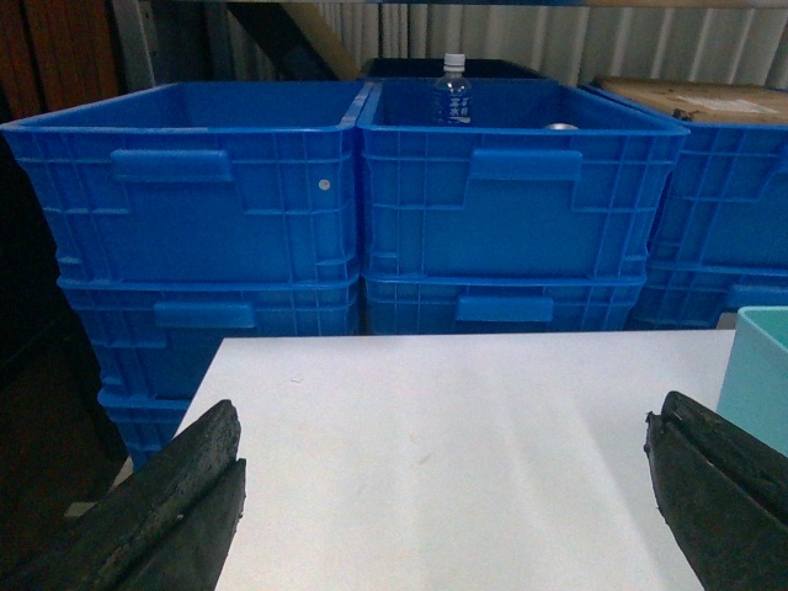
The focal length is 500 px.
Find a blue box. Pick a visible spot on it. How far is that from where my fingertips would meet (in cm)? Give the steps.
Where the fingertips would meet: at (445, 419), depth ≈ 10.0 cm
Blue box: at (195, 181), depth ≈ 45.7 cm
Forward = object depth - fingertip depth = 45.7 - 10.0 = 35.7 cm
Right of the fingertips ≈ -19.9 cm
Down from the fingertips ≈ -13.8 cm
Straight-line distance = √(forward² + right² + down²) = √(35.7² + (-19.9)² + (-13.8)²) = 43.1 cm
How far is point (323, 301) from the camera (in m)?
0.53
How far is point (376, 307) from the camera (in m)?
0.56
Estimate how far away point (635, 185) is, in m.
0.49
